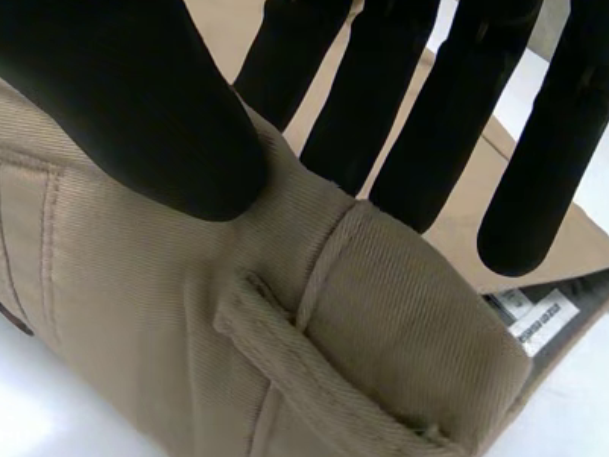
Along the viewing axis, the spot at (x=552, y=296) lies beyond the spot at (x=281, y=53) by 0.160 metres.
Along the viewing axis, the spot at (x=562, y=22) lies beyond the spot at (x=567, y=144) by 0.533 metres.
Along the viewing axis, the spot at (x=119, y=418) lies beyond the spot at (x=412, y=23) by 0.050 metres.
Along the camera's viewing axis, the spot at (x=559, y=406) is 0.253 metres out.
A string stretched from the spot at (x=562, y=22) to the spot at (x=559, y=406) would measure 0.533 metres.
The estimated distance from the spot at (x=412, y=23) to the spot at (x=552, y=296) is 0.209 metres.
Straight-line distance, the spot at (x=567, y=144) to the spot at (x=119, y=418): 0.147 metres.
